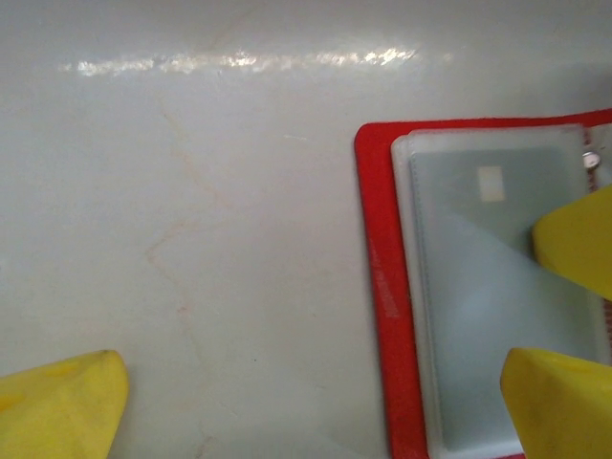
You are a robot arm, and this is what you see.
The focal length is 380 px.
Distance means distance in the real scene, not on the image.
1. Distance, point (482, 95) to point (351, 61)?
4.6 cm.
2. Range to point (454, 107)?
12.4 cm.
3. What's the z-distance of point (85, 60) from the camera?
10.6 cm.
4. From this vantage point, how far off is point (337, 30)?
12.0 cm.
5. What's the straight distance from point (459, 251) over to point (85, 60)?
12.5 cm.
